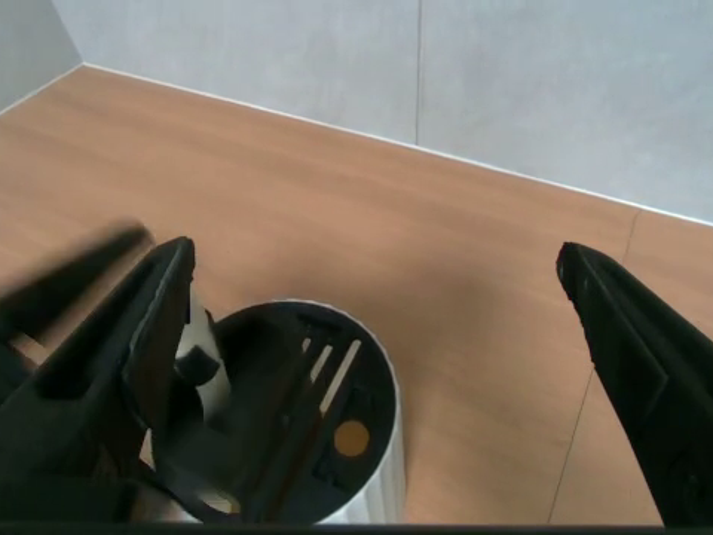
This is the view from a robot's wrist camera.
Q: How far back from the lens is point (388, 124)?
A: 0.748 m.
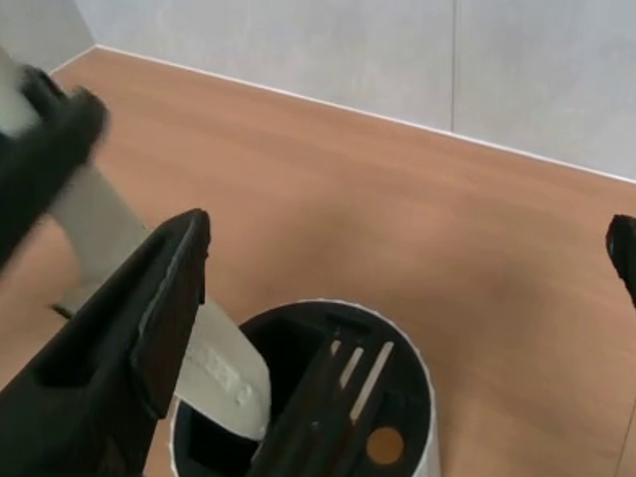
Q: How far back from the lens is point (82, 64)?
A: 1.117 m.
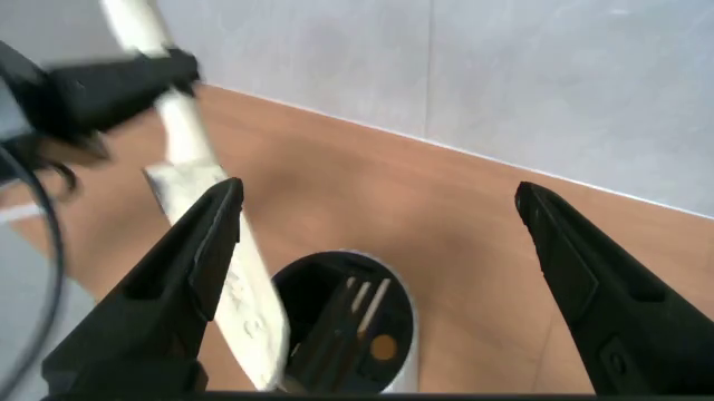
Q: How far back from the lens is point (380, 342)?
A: 0.301 m.
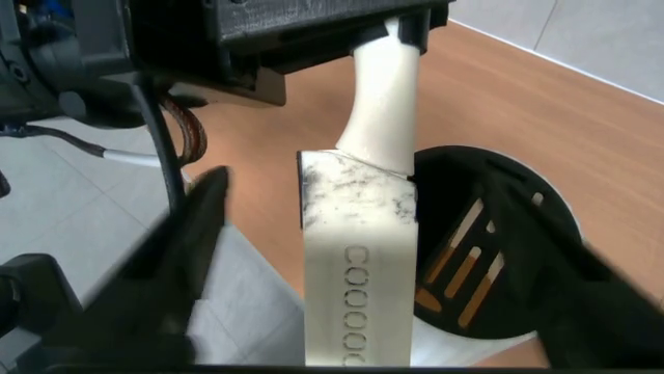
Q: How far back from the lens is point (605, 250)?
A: 0.428 m.
